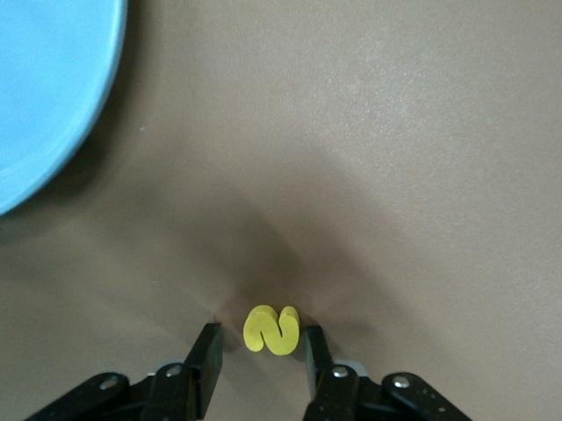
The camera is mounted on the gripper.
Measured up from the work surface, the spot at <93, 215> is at 0.0 centimeters.
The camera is 14.3 centimeters above the work surface.
